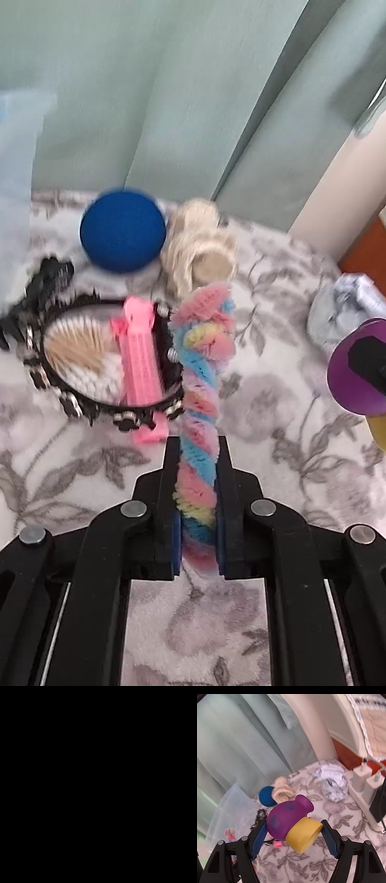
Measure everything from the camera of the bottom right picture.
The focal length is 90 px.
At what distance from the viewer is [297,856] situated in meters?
0.17

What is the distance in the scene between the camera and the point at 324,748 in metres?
0.34

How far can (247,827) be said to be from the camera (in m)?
0.31

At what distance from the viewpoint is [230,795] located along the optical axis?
10.23 inches

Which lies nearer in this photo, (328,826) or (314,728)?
(328,826)

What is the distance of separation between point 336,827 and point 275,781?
0.796 ft

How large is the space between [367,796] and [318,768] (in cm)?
24.3

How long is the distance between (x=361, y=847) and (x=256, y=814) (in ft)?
1.28

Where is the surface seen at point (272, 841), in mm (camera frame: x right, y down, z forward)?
(-49, 137, 200)

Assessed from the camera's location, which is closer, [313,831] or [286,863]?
[313,831]

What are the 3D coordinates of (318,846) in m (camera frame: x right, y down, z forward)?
(0.060, 0.128, 0.161)

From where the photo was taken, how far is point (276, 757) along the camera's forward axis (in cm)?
33.5

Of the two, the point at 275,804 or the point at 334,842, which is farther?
the point at 275,804

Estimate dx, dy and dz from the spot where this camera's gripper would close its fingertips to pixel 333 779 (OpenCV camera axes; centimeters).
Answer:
(8.3, -6.7, 4.7)

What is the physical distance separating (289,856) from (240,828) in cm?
19.5

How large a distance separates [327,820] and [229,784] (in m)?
0.46

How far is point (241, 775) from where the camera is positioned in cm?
36.8

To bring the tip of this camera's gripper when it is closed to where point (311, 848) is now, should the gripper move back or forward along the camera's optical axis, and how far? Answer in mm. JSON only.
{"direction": "forward", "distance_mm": 41}

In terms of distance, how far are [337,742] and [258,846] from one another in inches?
13.13

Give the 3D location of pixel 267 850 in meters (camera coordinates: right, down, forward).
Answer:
(-0.075, 0.189, 0.218)

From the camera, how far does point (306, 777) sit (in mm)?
349

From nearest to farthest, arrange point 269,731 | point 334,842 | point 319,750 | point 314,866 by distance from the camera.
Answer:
point 334,842 → point 314,866 → point 269,731 → point 319,750

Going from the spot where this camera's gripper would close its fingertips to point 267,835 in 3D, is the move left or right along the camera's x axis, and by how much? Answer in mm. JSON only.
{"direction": "left", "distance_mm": 76}

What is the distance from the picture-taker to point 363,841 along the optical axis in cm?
11.2

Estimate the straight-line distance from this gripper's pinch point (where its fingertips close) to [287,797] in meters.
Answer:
0.19

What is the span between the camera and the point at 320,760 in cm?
38.1

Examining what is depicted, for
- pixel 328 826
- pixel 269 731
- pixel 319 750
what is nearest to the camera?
pixel 328 826
